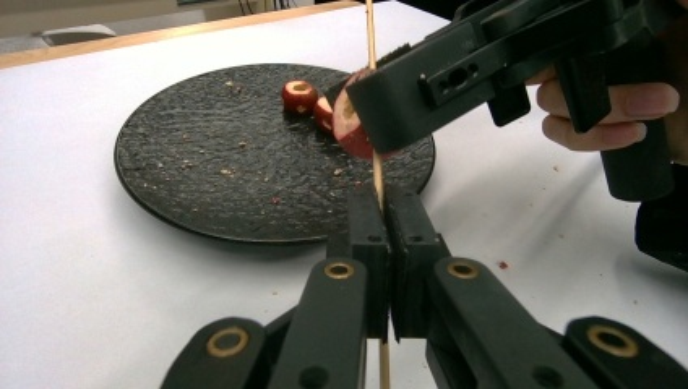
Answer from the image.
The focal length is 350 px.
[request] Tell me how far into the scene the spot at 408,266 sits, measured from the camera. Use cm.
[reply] It's 7.7 centimeters away.
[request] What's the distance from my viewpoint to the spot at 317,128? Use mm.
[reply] 270 millimeters.
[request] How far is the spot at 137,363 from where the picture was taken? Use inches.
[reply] It's roughly 5.7 inches from the lens.
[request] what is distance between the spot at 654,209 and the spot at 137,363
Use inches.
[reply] Looks like 10.5 inches.
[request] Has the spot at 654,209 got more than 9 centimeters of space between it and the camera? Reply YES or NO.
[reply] YES.
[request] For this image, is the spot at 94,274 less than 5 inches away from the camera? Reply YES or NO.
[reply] NO.
